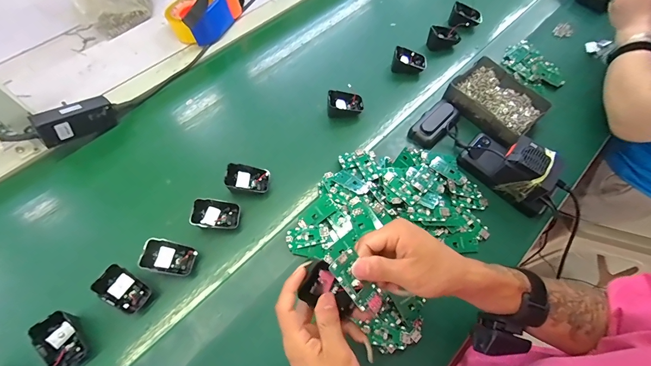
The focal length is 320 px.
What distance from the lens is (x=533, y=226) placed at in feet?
1.73

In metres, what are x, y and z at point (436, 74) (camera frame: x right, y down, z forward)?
(0.234, -0.230, 0.666)

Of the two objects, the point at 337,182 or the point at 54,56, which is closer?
the point at 337,182

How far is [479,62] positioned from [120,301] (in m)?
0.74

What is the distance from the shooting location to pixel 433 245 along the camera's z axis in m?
0.31

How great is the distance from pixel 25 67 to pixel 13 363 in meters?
0.58

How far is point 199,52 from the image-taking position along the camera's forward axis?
684 millimetres

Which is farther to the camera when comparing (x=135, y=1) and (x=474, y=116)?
(x=135, y=1)

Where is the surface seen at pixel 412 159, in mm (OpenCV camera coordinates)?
(152, -41, 553)

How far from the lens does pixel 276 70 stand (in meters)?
0.68

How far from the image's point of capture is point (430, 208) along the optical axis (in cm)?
49.6

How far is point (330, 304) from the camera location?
1.011 ft

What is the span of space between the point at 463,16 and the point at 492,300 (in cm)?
63.5

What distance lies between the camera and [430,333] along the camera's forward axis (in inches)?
19.03

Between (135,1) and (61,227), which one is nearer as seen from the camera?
(61,227)

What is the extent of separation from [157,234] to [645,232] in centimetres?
109.8

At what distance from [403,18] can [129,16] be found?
0.76 m

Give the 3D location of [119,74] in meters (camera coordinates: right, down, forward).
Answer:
(-0.426, -0.224, 0.652)

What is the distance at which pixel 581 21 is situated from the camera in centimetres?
76.0

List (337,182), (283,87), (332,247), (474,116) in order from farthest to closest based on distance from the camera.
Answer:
(283,87) > (474,116) > (337,182) > (332,247)

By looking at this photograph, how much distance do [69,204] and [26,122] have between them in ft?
0.52

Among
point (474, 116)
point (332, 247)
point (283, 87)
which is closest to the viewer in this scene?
point (332, 247)

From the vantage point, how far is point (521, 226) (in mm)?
527
